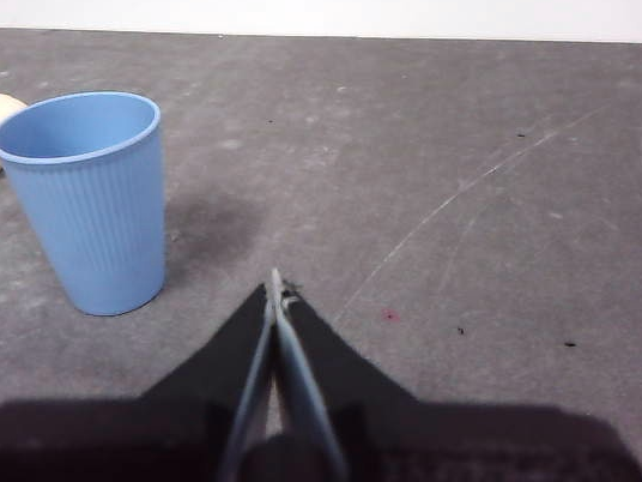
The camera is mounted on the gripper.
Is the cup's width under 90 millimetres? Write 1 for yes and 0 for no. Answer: 1
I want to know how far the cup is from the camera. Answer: 260 millimetres
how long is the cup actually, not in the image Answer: 121 millimetres
